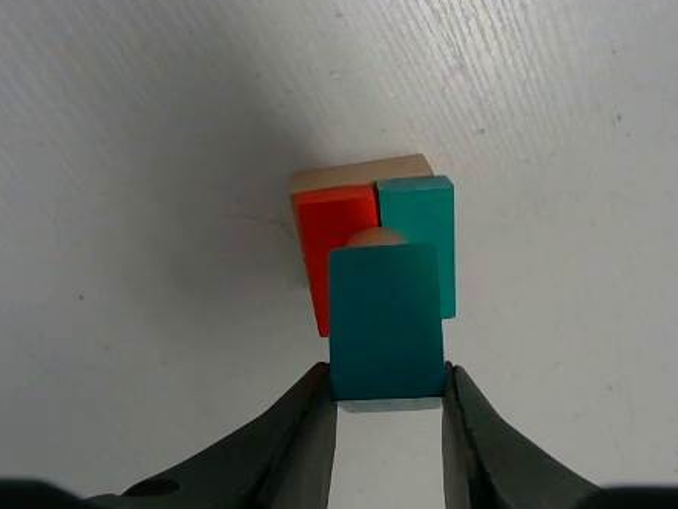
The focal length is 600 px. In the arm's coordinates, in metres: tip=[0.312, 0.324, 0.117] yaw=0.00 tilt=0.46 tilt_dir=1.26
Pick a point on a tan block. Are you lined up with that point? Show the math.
Tan block: pixel (362, 169)
Spot straight below the gripper: (390, 376)
Offset right in the picture: about 0.000 m
Offset up in the picture: about 0.032 m
Picture right, in the arm's axes = (cos(yaw), sin(yaw)) = (cos(0.00), sin(0.00)) = (1.000, 0.000)
Picture up, in the arm's axes = (-sin(yaw), cos(yaw)) = (0.000, 1.000)
Move = offset right * picture right + offset up * picture up = 0.000 * (1.000, 0.000) + 0.032 * (0.000, 1.000) = (0.000, 0.032) m
Goal = tip + move = (0.312, 0.324) + (0.000, 0.032) = (0.312, 0.356) m
Length of the move = sqrt(0.000^2 + 0.032^2) = 0.032 m
Lined up (within 0.02 m)? 0.032 >= 0.02, so no
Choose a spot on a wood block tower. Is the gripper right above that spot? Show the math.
Wood block tower: pixel (362, 209)
Spot straight below the gripper: (390, 376)
Offset right in the picture: about -0.002 m
Offset up in the picture: about 0.025 m
Picture right, in the arm's axes = (cos(yaw), sin(yaw)) = (cos(0.00), sin(0.00)) = (1.000, 0.000)
Picture up, in the arm's axes = (-sin(yaw), cos(yaw)) = (0.000, 1.000)
Move = offset right * picture right + offset up * picture up = -0.002 * (1.000, 0.000) + 0.025 * (0.000, 1.000) = (-0.002, 0.025) m
Goal = tip + move = (0.312, 0.324) + (-0.002, 0.025) = (0.310, 0.349) m
Length of the move = sqrt((-0.002)^2 + 0.025^2) = 0.025 m
Lined up (within 0.02 m)? 0.025 >= 0.02, so no
